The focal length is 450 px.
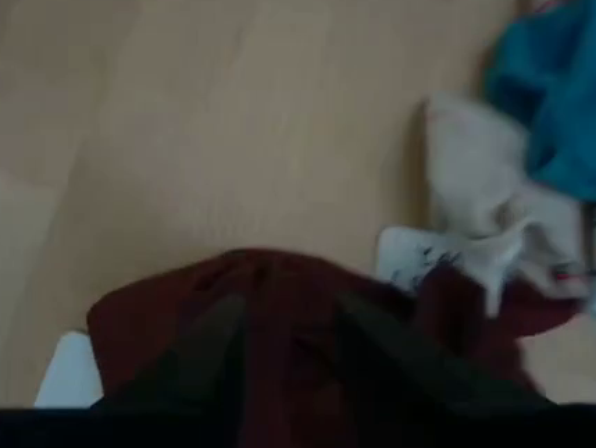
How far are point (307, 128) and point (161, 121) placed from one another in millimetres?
60

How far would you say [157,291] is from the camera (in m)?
0.160

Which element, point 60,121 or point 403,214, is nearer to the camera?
point 60,121

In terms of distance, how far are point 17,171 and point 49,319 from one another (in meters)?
0.056

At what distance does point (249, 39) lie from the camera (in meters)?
0.187

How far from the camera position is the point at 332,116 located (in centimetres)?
19.6

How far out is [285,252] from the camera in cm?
18.3

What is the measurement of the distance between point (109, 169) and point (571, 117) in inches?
7.39

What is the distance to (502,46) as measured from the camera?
0.209m

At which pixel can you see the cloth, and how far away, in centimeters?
[289, 341], 17.4 centimeters

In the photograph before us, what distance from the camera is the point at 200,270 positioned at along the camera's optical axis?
168 mm

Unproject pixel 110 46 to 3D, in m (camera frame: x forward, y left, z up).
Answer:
(0.169, 0.073, 0.069)

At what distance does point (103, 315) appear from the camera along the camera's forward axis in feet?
0.508

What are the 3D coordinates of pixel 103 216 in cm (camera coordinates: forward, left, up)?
(16.3, 7.4, 0.3)

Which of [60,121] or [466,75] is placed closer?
[60,121]

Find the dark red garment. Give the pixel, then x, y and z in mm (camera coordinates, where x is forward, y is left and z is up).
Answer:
(274,292), at (173, 9, -26)

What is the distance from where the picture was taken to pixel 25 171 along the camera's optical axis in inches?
6.14

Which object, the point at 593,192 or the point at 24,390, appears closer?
the point at 24,390

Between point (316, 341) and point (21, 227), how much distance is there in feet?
0.389
